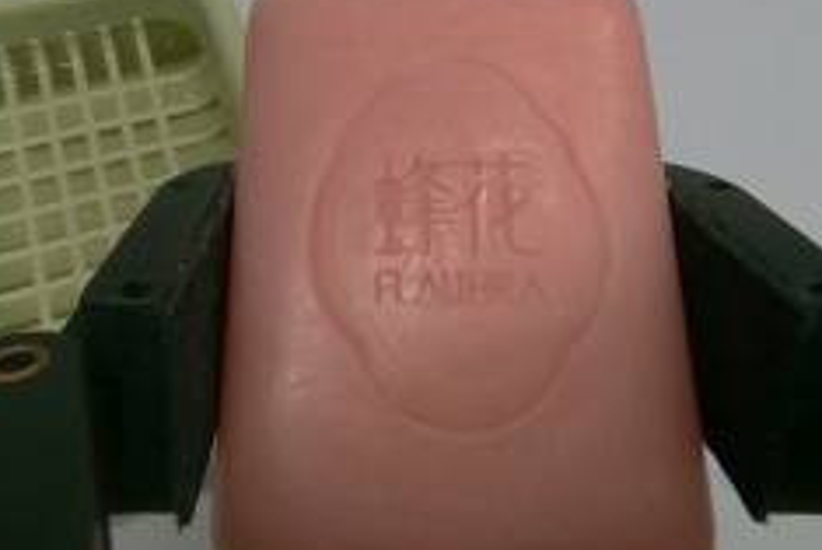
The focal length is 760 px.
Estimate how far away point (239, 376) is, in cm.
7.1
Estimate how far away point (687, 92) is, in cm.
23.5
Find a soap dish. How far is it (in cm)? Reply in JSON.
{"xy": [64, 82], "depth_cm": 19.6}
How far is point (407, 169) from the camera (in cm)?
7.5
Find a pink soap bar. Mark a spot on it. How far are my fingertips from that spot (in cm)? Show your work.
Where the fingertips would meet: at (429, 219), depth ≈ 11.2 cm
Pink soap bar: at (459, 436), depth ≈ 6.8 cm
Ahead = object depth − fingertip depth = 6.8 − 11.2 = -4.4 cm
Right of the fingertips ≈ -0.1 cm
Down from the fingertips ≈ 1.7 cm
Straight-line distance = √(ahead² + right² + down²) = √((-4.4)² + (-0.1)² + 1.7²) = 4.7 cm
